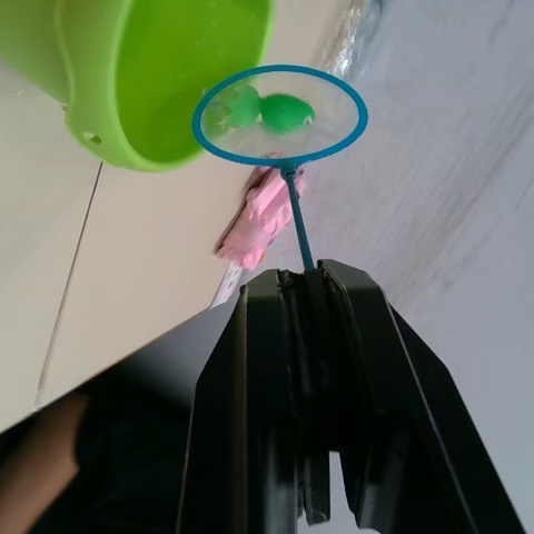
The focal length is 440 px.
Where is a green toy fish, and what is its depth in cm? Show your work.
Position in the image: (284, 110)
Edge pixels: (206, 109), (313, 110)
Apparent size = √((313 − 206)² + (110 − 109)²) = 107 px
True size ≈ 4.9 cm
Depth = focal length × true size ÷ apparent size = 440 × 4.9 ÷ 107 = 20.1 cm
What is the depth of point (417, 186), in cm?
67.4
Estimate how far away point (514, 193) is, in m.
0.622
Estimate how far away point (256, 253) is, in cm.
60.2
